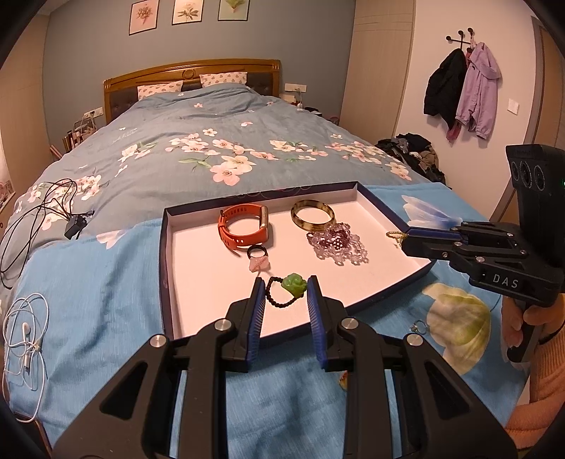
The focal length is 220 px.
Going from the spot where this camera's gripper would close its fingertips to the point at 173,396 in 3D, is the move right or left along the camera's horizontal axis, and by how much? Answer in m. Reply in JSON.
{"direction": "left", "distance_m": 0.039}

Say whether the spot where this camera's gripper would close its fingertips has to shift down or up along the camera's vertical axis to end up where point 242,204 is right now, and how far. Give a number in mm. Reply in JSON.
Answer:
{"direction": "up", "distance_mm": 65}

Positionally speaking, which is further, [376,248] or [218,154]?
[218,154]

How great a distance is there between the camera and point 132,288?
18.1 centimetres

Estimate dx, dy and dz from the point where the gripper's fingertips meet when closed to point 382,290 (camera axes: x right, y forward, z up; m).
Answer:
(0.090, 0.050, -0.023)

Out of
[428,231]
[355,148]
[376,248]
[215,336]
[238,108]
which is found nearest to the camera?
[215,336]

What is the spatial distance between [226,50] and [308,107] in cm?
115.0

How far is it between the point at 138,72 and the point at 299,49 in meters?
1.66

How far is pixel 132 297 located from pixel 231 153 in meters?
0.51

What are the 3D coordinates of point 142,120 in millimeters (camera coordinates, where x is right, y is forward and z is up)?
(-921, 1053, 689)

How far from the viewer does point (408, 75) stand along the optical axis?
1350mm

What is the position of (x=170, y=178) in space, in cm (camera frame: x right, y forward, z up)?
(-26.3, 44.3, 11.4)

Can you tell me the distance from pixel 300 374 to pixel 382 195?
1.100ft

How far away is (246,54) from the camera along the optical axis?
1630mm

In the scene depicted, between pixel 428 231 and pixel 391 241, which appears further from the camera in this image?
pixel 391 241

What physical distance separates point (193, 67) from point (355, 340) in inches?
88.94

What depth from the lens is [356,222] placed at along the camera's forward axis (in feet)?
1.01

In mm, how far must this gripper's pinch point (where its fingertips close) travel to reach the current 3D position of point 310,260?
117

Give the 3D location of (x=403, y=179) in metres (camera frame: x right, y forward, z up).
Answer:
(0.420, 0.675, 0.172)

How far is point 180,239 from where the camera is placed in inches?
9.72

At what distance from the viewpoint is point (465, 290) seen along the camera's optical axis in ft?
0.71

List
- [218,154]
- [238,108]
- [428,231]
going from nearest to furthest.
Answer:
1. [428,231]
2. [218,154]
3. [238,108]

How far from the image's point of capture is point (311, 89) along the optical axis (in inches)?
82.71

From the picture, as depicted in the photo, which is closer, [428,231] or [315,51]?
[428,231]

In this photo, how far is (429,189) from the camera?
44.4cm

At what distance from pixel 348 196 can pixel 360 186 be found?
2.7cm

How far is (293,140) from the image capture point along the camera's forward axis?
34.82 inches
